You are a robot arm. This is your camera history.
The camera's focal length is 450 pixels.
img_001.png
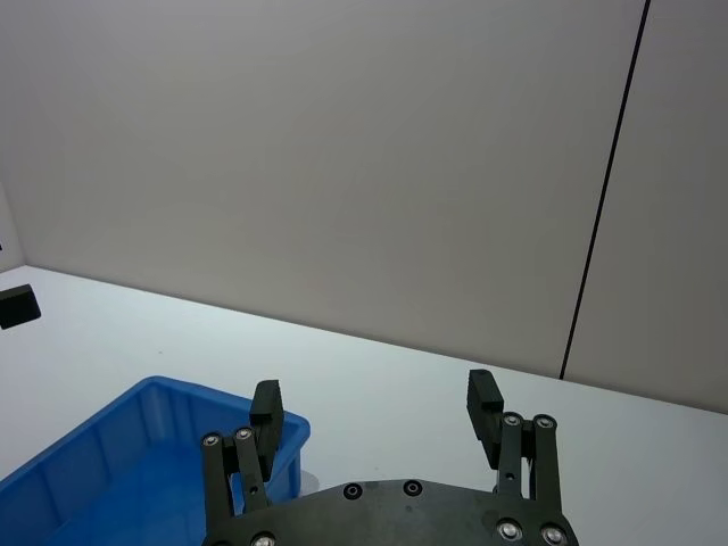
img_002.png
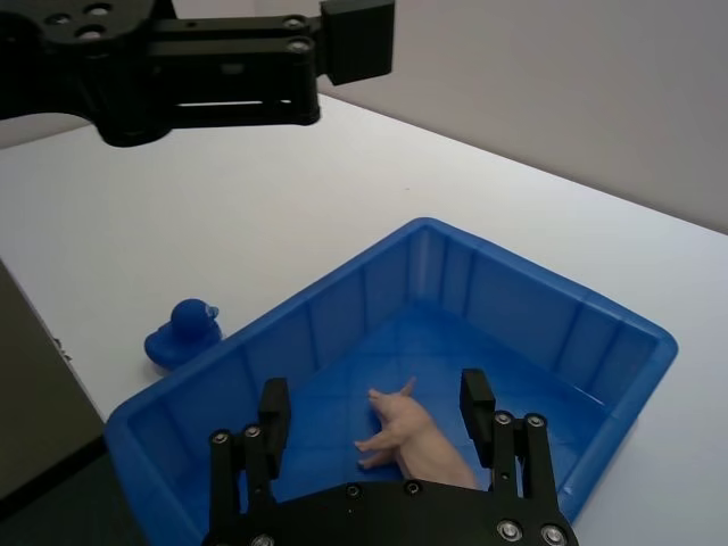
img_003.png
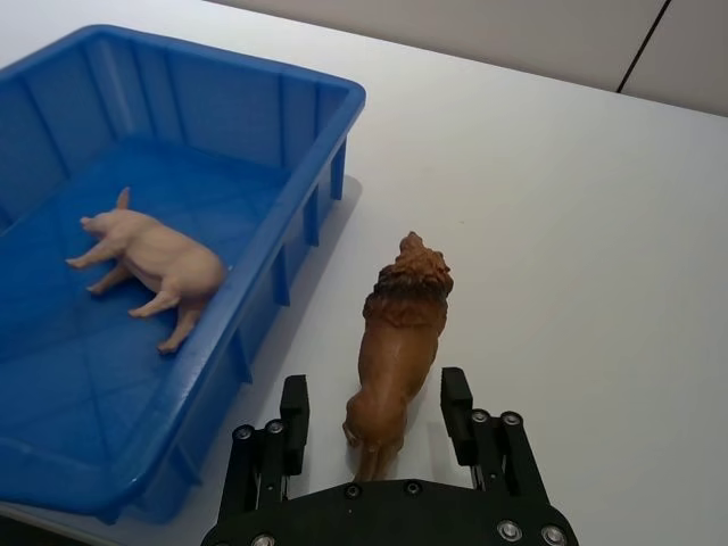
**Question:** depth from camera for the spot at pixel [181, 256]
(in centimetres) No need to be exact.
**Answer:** Around 21 cm.

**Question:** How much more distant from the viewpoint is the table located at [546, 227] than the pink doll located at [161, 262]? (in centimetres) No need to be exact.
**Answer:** Estimated 10 cm.

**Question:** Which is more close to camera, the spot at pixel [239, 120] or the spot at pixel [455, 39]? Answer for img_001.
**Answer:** Closer: the spot at pixel [455, 39]

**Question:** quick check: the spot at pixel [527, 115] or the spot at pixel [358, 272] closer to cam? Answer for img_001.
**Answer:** The spot at pixel [527, 115] sits closer.

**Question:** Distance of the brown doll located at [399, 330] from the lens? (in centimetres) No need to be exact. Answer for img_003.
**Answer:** Estimated at 17 cm.

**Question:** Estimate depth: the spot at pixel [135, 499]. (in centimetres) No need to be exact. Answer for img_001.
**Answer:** Maybe 38 cm.

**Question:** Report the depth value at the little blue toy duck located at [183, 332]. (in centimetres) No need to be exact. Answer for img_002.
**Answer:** The camera is 31 cm from the little blue toy duck located at [183, 332].

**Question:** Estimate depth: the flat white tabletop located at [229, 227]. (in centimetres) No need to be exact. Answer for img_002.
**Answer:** 46 cm or so.

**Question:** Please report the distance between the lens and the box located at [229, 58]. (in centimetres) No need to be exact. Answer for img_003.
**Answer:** It's roughly 27 cm from the lens.

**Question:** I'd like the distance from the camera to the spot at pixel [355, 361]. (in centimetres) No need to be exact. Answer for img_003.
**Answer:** 22 cm or so.

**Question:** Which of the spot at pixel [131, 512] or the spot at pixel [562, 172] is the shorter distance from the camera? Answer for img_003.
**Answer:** The spot at pixel [131, 512], I think.

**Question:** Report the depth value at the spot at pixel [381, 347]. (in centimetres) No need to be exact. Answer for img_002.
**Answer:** Roughly 32 cm.

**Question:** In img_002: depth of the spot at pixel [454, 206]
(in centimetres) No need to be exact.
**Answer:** About 47 cm.

